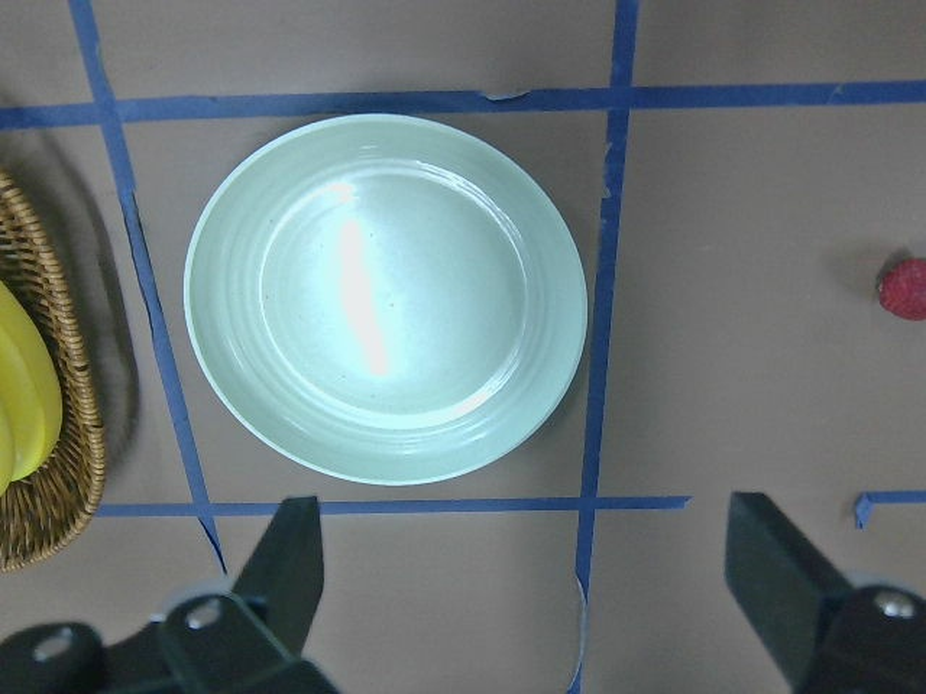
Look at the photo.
1. How wide is the plate at pixel [384, 281] from the gripper's point of view? Use a full sentence.
The real-world width of the plate at pixel [384, 281] is close to 19.3 centimeters.
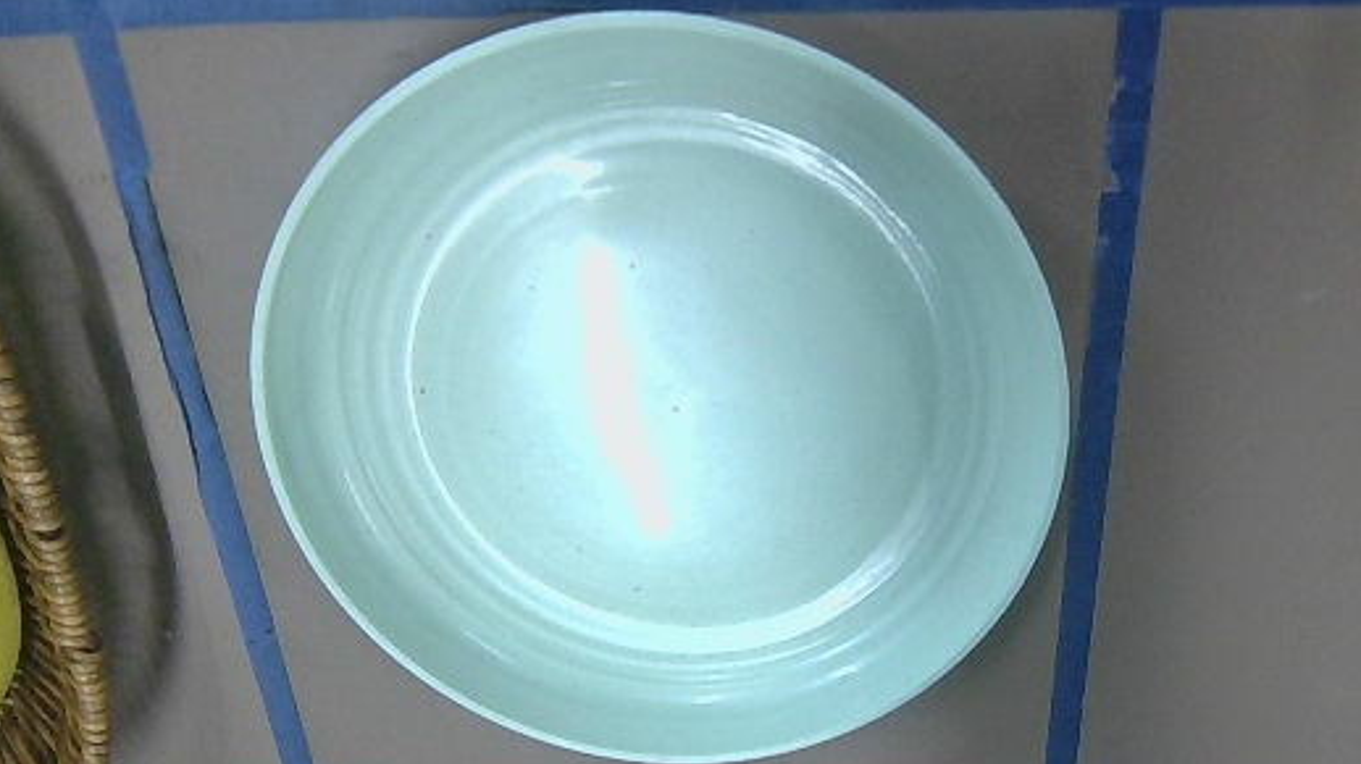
2. How wide is the glossy plate at pixel [663, 376] from the gripper's point of view? Use a full sentence.
The real-world width of the glossy plate at pixel [663, 376] is close to 19.2 centimeters.
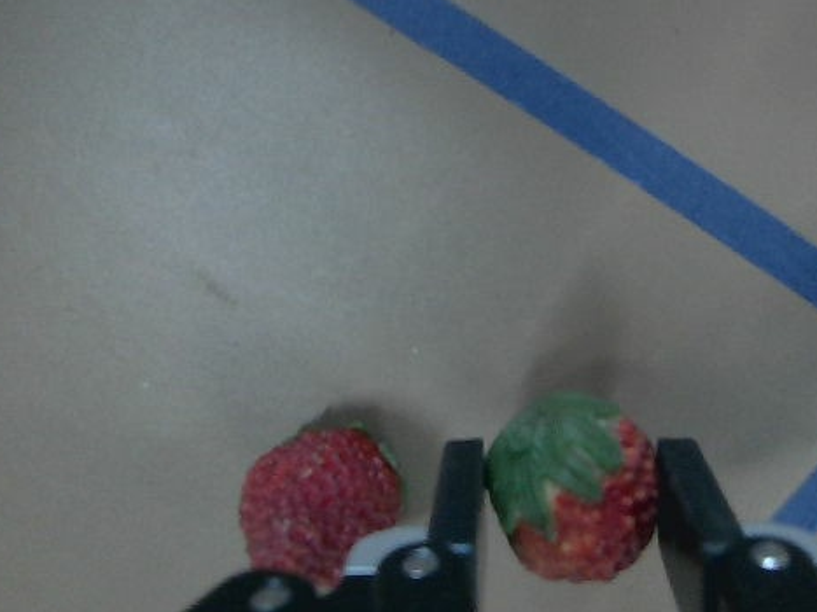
3. How wide is the strawberry at pixel [571, 465] from the gripper's point of view? Use a full sentence.
The real-world width of the strawberry at pixel [571, 465] is close to 2.9 centimeters.
